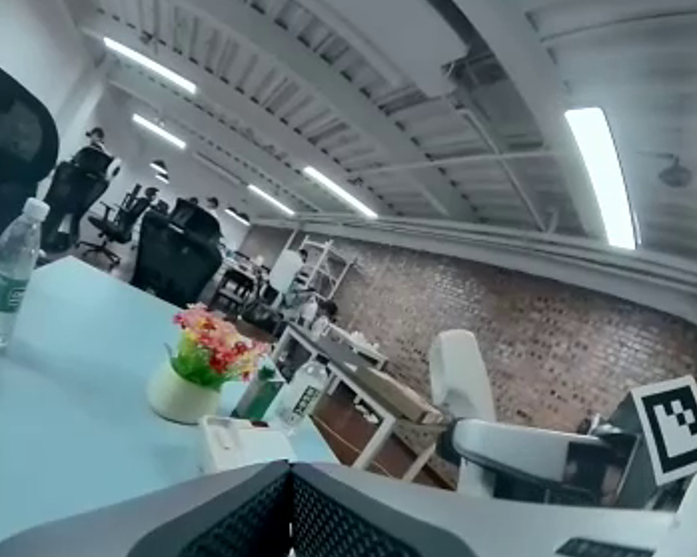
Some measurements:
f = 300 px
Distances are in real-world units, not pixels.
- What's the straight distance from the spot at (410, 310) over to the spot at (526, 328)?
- The vector from the spot at (410, 310) to the spot at (526, 328) has a length of 142 cm.
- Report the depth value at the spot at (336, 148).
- Seen from the camera, the spot at (336, 148) lies at a depth of 401 cm.
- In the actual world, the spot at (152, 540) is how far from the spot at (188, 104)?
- Measured point to point, the spot at (152, 540) and the spot at (188, 104) are 524 cm apart.
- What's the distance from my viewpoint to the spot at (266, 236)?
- The spot at (266, 236) lies at roughly 501 cm from the camera.
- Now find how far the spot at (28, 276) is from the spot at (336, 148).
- The direct distance between the spot at (336, 148) and the spot at (28, 276) works out to 415 cm.
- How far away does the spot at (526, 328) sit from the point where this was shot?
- The camera is separated from the spot at (526, 328) by 276 cm.
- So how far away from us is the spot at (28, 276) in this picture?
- The spot at (28, 276) appears at a camera distance of 27 cm.
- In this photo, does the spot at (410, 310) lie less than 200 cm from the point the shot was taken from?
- nope
